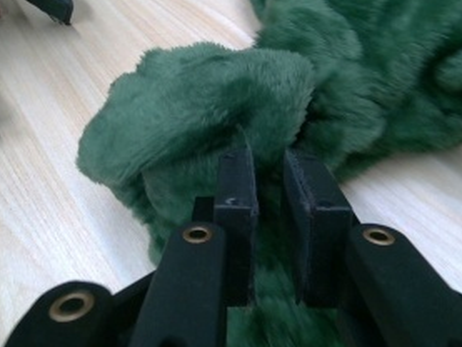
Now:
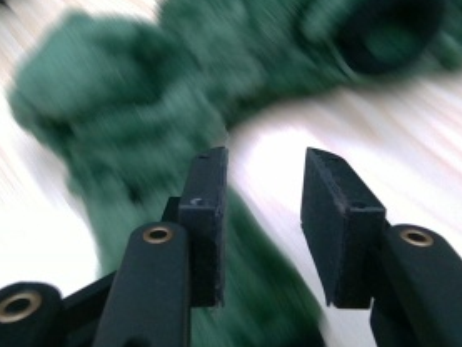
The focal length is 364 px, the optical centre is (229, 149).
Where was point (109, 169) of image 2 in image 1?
hidden
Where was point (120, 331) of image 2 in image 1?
on the gripper
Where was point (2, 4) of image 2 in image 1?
[64, 22]
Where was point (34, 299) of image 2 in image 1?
on the gripper
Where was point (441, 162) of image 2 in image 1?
out of view
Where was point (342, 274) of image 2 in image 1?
on the gripper
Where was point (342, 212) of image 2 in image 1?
on the gripper
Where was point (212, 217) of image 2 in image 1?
on the gripper
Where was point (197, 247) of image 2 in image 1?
on the gripper
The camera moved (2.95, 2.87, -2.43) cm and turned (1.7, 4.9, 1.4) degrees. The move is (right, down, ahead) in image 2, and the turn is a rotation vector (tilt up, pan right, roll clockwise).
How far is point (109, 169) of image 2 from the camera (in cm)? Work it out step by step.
Same point in image 1: hidden, so can't triangulate
Estimated depth ≈ 14.4 cm
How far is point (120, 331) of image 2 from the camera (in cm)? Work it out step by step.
Same point in image 1: it moves with the camera, so can't triangulate
Estimated depth ≈ 4.8 cm
